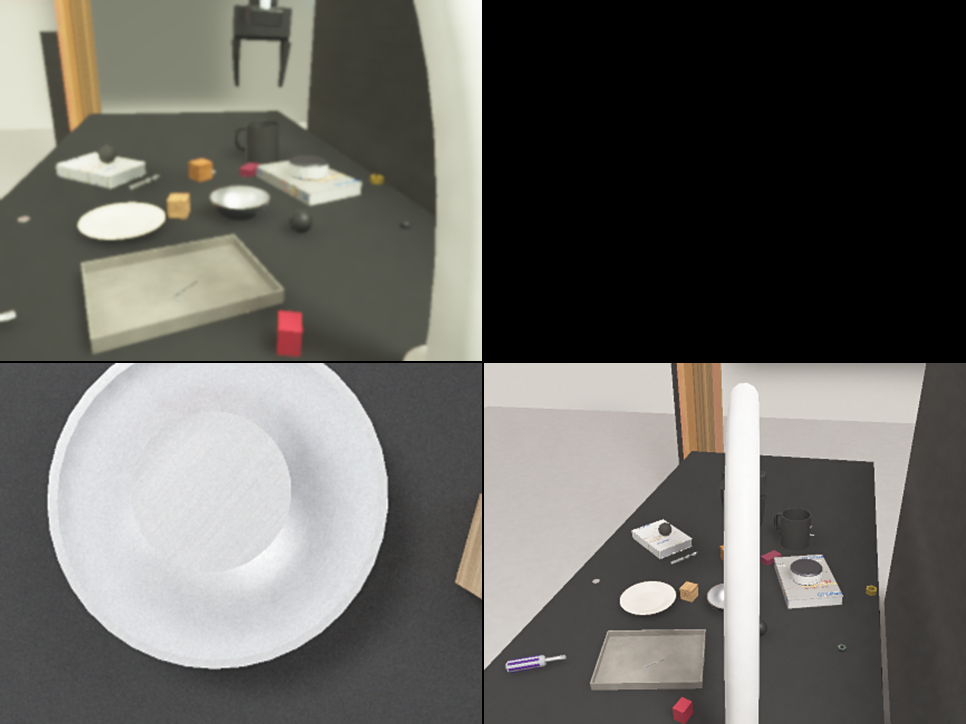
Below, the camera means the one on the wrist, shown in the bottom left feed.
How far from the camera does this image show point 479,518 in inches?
13.40

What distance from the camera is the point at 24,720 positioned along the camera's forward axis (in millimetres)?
340

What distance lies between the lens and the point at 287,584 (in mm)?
327

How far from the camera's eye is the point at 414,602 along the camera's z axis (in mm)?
349

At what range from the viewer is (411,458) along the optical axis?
340mm

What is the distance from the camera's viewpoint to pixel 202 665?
305mm

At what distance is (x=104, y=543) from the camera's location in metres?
0.318
